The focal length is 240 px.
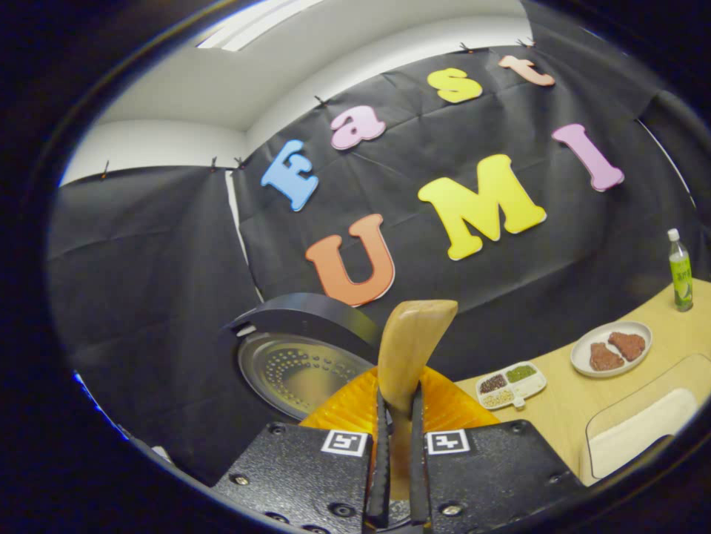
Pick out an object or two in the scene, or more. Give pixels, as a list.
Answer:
- green bottle (679, 270)
- lidded white box (635, 433)

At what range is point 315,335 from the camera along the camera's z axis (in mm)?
145

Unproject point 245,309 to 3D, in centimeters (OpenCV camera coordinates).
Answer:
(-43.3, 18.1, 84.3)

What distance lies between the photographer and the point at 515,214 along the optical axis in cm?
58.4

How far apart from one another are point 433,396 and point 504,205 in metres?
0.715

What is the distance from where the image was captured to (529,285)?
1.847 ft

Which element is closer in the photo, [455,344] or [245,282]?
[455,344]

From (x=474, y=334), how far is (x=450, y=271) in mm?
233

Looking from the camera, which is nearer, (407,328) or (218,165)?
(407,328)

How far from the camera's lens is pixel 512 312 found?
58.3cm

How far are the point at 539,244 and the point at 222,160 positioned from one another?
5.458 feet

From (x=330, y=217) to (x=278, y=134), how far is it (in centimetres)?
63.6

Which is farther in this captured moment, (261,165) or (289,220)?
(261,165)

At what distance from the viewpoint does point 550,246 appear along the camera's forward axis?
0.530 m

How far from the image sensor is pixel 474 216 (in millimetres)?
644

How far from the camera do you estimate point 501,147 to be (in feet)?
1.927

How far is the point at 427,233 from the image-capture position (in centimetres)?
70.6

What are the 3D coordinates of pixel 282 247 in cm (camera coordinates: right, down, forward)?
(-29.2, -8.8, 91.3)
